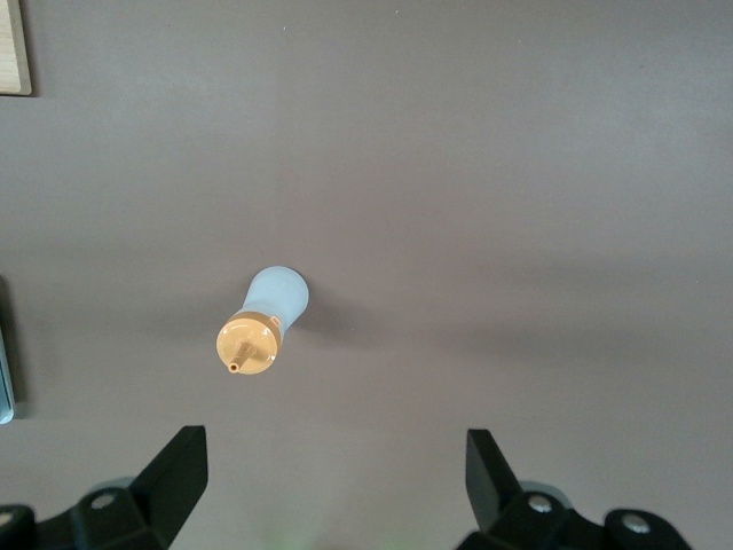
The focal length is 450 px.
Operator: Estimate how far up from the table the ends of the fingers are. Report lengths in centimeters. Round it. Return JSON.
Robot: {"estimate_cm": 37}
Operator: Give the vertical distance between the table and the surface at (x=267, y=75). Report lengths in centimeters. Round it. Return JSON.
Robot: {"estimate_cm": 0}
